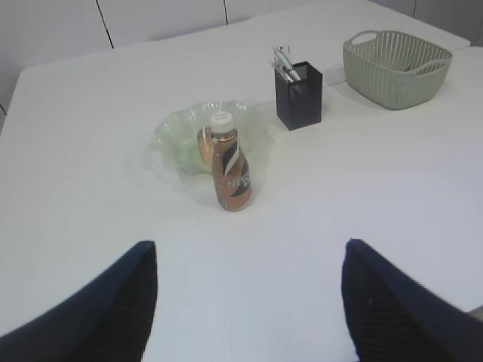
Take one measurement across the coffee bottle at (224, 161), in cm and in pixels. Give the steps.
Actual size ≈ 4.9 cm
Edge pixels: (212, 163), (245, 158)
Apparent size = √((245 − 212)² + (163 − 158)²) = 33 px
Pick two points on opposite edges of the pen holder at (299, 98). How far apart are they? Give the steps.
Actual size ≈ 12.7 cm
Edge pixels: (298, 64), (301, 127)
Apparent size = √((301 − 298)² + (127 − 64)²) = 63 px
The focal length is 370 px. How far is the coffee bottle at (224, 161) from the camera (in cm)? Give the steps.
Distance = focal length × actual size / apparent size = 370 × 4.9 / 33 = 54.9 cm
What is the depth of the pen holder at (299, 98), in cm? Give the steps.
Distance = focal length × actual size / apparent size = 370 × 12.7 / 63 = 74.6 cm
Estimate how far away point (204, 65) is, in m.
1.05
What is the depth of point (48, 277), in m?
0.53
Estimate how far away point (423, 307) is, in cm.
8.0
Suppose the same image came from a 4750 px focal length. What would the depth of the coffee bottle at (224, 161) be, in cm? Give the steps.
Distance = focal length × actual size / apparent size = 4750 × 4.9 / 33 = 705.3 cm
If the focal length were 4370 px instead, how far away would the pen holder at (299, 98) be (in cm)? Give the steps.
Distance = focal length × actual size / apparent size = 4370 × 12.7 / 63 = 880.9 cm
